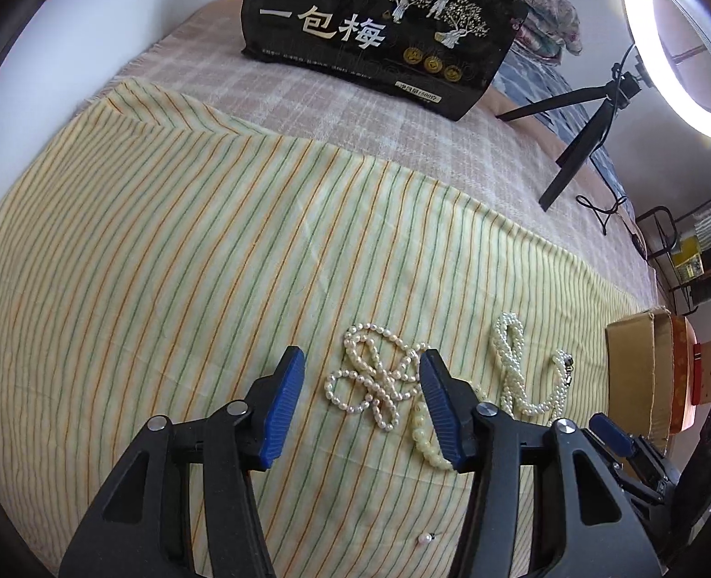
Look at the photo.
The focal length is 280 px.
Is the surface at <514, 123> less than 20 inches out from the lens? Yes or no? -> Yes.
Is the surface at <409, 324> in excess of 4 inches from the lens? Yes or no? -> Yes.
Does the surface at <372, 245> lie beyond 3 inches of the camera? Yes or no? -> Yes.
